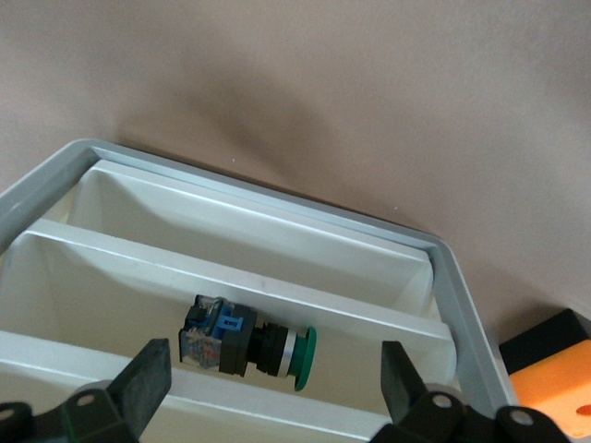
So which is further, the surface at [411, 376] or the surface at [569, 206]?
surface at [569, 206]
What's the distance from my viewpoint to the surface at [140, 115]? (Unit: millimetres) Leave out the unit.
245
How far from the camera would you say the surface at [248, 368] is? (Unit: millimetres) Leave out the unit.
216
